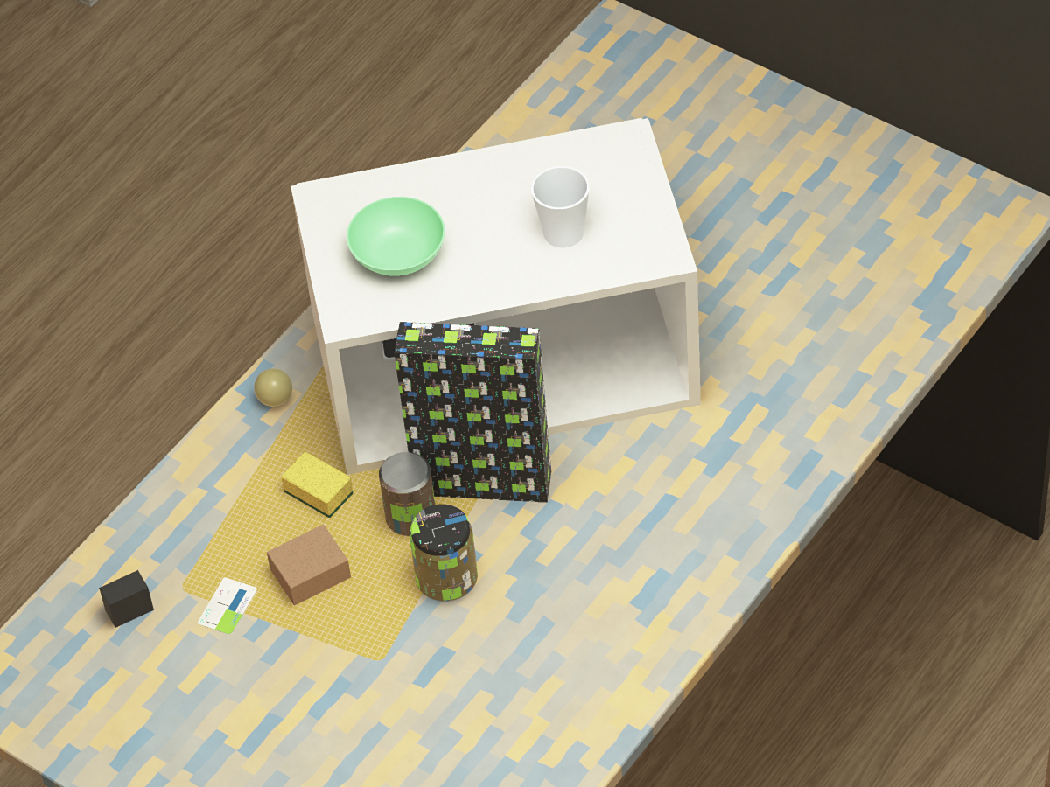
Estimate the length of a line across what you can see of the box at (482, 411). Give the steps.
True span: about 20.6 cm
Edge pixels: (404, 418), (545, 406)
Span in the image = sqrt((545 - 404)^2 + (418 - 406)^2) = 142 px
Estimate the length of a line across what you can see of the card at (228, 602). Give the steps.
True span: about 8.2 cm
Edge pixels: (213, 629), (241, 582)
Span in the image = sqrt((241 - 213)^2 + (629 - 582)^2) = 55 px
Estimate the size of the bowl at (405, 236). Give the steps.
True span: about 13.7 cm
Edge pixels: (346, 236), (444, 236)
Span in the image = 444 - 346 = 98 px
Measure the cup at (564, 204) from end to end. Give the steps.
True span: about 11.1 cm
Edge pixels: (554, 167), (575, 243)
Span in the image = sqrt((575 - 554)^2 + (243 - 167)^2) = 79 px
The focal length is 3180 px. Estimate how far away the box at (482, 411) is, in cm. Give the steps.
Depth = focal length * true span / span in the image = 3180 * 20.6 / 142 = 461.3 cm
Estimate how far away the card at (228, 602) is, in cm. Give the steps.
Depth = focal length * true span / span in the image = 3180 * 8.2 / 55 = 474.1 cm
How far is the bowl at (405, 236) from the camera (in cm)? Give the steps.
Depth = focal length * true span / span in the image = 3180 * 13.7 / 98 = 444.6 cm
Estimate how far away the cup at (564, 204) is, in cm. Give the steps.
Depth = focal length * true span / span in the image = 3180 * 11.1 / 79 = 446.8 cm
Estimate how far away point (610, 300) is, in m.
4.807
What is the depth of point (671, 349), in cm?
473.9
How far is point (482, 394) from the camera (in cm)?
441.5
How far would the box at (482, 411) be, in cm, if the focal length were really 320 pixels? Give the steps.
Depth = focal length * true span / span in the image = 320 * 20.6 / 142 = 46.4 cm
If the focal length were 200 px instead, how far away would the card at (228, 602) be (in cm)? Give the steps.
Depth = focal length * true span / span in the image = 200 * 8.2 / 55 = 29.8 cm
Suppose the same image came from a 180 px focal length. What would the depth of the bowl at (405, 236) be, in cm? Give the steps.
Depth = focal length * true span / span in the image = 180 * 13.7 / 98 = 25.2 cm
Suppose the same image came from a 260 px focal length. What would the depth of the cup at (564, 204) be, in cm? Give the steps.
Depth = focal length * true span / span in the image = 260 * 11.1 / 79 = 36.5 cm
